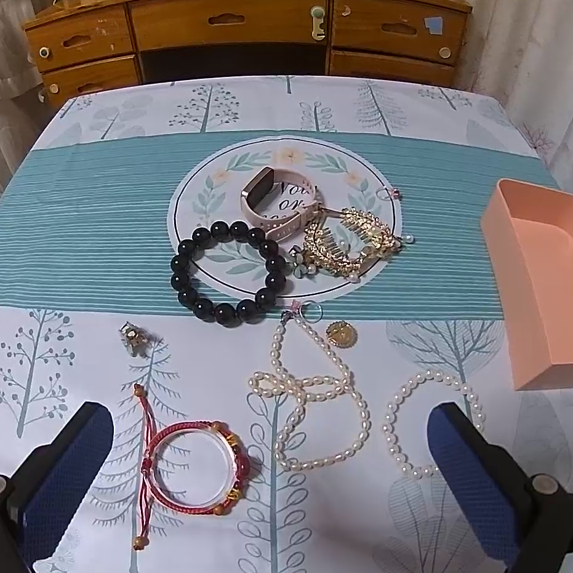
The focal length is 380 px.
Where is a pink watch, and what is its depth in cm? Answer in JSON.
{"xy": [276, 229], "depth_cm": 29.4}
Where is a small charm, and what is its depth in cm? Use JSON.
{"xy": [341, 332], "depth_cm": 25.6}
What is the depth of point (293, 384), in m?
0.237
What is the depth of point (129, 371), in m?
0.248
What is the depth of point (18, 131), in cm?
93.8
